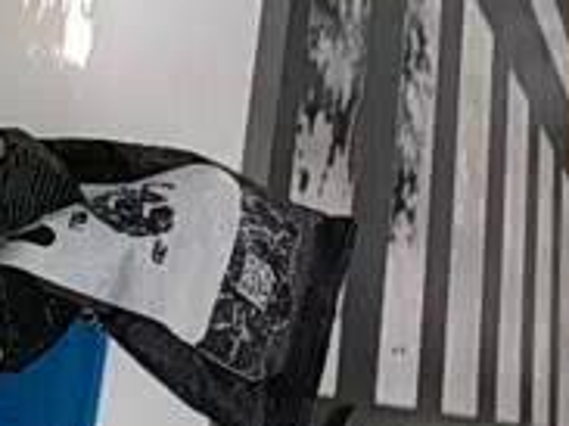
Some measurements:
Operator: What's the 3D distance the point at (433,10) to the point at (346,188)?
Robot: Around 4.3ft
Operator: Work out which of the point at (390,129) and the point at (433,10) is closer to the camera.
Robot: The point at (390,129)
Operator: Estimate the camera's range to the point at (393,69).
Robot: Around 9.0ft
